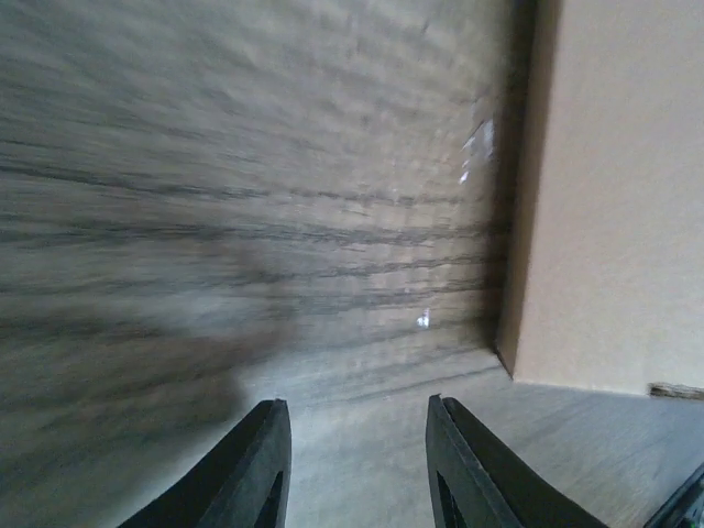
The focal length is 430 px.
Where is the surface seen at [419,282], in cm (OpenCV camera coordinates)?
(1.9, 0.4, 13.2)

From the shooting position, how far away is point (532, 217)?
0.142m

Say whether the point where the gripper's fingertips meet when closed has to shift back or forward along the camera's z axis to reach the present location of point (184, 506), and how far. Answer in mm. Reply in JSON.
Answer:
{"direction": "back", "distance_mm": 40}

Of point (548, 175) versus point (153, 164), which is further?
point (548, 175)

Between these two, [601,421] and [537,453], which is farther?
[601,421]

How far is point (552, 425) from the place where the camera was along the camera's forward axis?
0.212 m

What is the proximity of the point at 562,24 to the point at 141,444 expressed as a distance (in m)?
0.157

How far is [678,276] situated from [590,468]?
0.585 feet

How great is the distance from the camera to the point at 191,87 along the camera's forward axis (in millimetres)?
82

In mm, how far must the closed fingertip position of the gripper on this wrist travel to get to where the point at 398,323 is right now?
41

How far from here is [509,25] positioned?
140 mm

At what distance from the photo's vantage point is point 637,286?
5.26 inches

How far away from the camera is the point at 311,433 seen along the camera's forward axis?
11.5 centimetres

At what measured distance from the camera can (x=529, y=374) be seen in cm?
14.9

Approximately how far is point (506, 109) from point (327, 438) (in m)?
0.121

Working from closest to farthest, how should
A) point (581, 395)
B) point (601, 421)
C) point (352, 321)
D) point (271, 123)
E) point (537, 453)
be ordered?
point (271, 123) < point (352, 321) < point (537, 453) < point (581, 395) < point (601, 421)

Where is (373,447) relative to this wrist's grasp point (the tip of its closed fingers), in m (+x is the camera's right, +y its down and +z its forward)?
(0.005, 0.020, 0.037)

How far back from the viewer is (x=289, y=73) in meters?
0.094

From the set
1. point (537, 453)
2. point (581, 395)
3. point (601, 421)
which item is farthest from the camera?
point (601, 421)

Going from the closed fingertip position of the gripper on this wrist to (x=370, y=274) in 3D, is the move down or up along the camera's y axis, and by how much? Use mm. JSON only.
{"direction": "up", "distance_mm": 33}

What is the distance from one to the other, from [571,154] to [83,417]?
0.144 m

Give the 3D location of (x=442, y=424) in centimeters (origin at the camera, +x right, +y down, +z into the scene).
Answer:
(1.7, 3.0, 8.4)

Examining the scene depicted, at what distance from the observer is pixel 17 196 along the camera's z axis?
68 millimetres

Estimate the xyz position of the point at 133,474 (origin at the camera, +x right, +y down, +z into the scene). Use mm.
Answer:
(-45, 42, 87)

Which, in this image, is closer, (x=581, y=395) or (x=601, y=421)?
(x=581, y=395)

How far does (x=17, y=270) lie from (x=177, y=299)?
27 millimetres

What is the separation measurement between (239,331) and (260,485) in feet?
0.111
